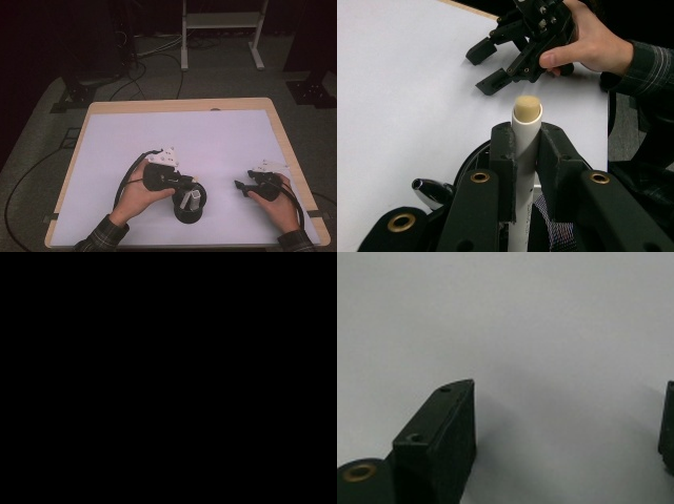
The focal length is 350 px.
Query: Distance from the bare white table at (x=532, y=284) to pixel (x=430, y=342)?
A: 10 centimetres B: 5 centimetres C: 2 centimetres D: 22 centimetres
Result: B
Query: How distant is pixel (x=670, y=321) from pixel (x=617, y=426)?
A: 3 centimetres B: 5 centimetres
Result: B
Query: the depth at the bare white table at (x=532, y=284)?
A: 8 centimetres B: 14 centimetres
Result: B
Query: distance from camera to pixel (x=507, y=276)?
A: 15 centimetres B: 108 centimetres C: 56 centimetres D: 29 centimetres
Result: A
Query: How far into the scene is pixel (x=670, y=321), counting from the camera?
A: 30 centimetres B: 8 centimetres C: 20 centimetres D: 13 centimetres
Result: D
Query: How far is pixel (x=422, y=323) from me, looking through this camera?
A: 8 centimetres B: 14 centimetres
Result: B
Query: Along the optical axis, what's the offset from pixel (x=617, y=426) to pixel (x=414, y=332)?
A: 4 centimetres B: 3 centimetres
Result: B
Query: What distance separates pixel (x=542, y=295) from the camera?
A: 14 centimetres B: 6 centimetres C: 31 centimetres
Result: A
